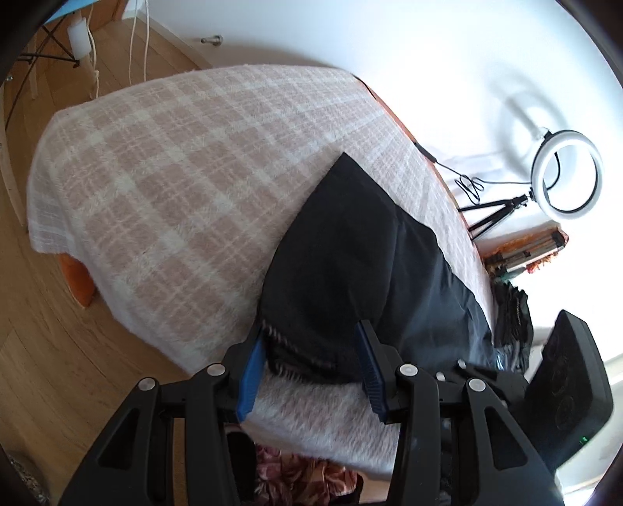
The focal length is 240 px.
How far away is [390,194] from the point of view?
0.266 meters

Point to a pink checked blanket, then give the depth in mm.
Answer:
(164,179), 111 mm

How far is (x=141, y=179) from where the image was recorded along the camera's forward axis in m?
0.103

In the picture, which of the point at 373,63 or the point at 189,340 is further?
the point at 373,63

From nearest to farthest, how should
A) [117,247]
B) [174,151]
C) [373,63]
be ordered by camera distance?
[117,247], [174,151], [373,63]

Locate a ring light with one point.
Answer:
(567, 177)

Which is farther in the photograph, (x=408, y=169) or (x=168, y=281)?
(x=408, y=169)

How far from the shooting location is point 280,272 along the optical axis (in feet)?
0.440

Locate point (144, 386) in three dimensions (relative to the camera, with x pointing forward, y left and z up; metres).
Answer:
(0.060, 0.058, -0.044)

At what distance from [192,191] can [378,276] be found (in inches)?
5.50

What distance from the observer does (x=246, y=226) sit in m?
0.136

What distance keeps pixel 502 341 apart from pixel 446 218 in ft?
1.286

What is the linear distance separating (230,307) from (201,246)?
0.035 metres

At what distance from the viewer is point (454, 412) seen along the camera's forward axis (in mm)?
60

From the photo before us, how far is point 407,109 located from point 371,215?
1.589 ft

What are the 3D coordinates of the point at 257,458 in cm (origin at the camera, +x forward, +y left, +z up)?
(36.4, 10.9, -40.8)

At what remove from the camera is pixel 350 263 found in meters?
0.167

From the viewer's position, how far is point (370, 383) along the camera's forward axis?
0.282 ft

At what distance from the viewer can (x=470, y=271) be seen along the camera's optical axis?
427 mm
